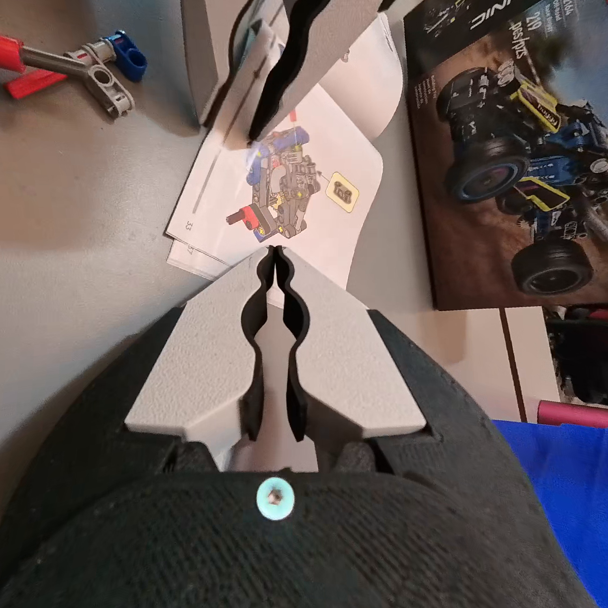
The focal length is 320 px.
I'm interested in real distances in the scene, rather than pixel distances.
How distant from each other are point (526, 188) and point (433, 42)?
0.143m

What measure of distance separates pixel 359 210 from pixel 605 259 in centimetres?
13.8

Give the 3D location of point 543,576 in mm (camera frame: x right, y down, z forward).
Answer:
(33, 38, 52)

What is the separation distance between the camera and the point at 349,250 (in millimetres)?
197

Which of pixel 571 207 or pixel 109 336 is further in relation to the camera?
pixel 571 207

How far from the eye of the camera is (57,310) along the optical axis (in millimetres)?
93

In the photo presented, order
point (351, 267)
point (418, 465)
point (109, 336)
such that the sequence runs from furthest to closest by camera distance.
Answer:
point (351, 267) → point (109, 336) → point (418, 465)

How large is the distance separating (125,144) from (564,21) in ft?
0.859

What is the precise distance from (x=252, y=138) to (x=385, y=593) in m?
0.154

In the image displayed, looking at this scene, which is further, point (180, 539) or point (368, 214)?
point (368, 214)

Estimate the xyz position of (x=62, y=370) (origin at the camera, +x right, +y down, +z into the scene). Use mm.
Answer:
(-75, 20, 94)

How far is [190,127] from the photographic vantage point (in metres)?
0.127

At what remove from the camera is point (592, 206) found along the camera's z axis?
194 millimetres

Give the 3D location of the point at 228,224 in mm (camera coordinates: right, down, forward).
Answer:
(-34, -36, 138)

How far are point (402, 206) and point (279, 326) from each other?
0.503 ft

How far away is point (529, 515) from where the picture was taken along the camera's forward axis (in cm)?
5.8

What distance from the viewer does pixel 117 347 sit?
105 mm

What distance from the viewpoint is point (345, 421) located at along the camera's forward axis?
0.069m

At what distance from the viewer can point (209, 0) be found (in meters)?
0.086

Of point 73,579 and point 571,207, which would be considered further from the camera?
point 571,207

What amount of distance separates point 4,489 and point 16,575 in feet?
0.208

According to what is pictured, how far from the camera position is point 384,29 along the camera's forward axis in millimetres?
208

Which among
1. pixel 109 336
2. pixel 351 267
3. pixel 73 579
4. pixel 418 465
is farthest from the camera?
pixel 351 267
